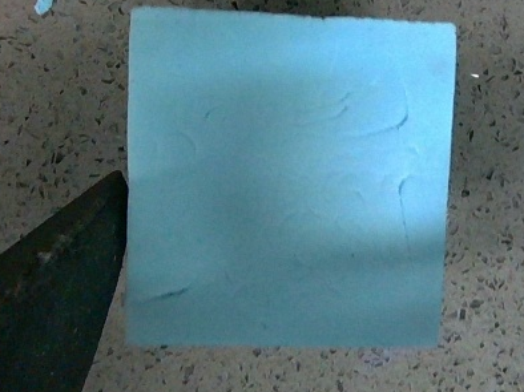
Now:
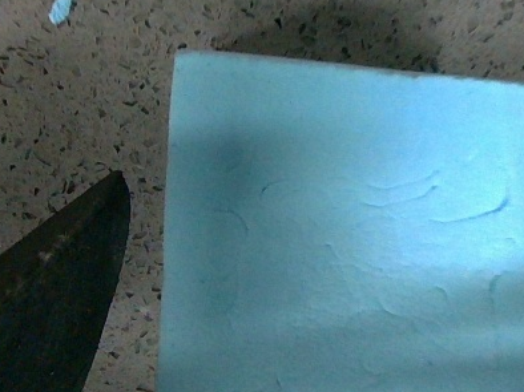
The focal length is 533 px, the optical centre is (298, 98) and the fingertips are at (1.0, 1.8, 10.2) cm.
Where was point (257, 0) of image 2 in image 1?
out of view
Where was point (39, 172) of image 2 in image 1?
[30, 145]
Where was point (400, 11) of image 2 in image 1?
out of view
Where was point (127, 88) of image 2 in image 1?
[105, 68]
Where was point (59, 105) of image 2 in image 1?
[46, 86]
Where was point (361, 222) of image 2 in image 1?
[288, 139]
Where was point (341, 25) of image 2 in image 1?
[289, 5]
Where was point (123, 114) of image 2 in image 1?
[102, 91]
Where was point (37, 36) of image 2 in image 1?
[25, 26]
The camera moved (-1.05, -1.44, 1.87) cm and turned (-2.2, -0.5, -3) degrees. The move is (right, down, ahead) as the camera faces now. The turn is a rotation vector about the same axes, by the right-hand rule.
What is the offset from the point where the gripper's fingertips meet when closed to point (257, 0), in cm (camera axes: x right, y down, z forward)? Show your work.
Match in image 1: out of view, so can't triangulate
Depth by eye ~ 13.2 cm
Right of the camera = (x - centre x) * depth / focal length = (257 - 298) * 13.2 / 533 = -1.0 cm
Down from the camera = (y - centre y) * depth / focal length = (0 - 98) * 13.2 / 533 = -2.4 cm
Offset = (right, down, depth) - fingertips = (-1.0, -2.4, 13.2) - (1.0, 1.8, 10.2) = (-2.0, -4.2, 3.0) cm
If I closed now, would that point be between the fingertips? no
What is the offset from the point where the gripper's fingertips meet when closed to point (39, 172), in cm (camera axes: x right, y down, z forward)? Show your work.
Match in image 1: (30, 145)
Lens distortion: small
With the camera's turn undone = (30, 145) rotated by (2.2, 0.5, 3) degrees = (35, 110)
Disparity in y = 110 - 172 = -62 px
Pixels from centre = 110 - 98 = 12 px
Depth = (focal length * move down - pixels from centre * move ahead) / disparity = (533 * (-1.44) - 12 * 1.87) / (-62) = (-767.52 - 22.44) / (-62) = -789.96 / (-62) = 12.7 cm
Right of the camera = (x - centre x) * depth / focal length = (39 - 298) * 12.7 / 533 = -6.2 cm
Down from the camera = (y - centre y) * depth / focal length = (172 - 98) * 12.7 / 533 = 1.8 cm
Offset = (right, down, depth) - fingertips = (-6.2, 1.8, 12.7) - (1.0, 1.8, 10.2) = (-7.2, 0.0, 2.5) cm
If I closed now, would that point be between the fingertips? no
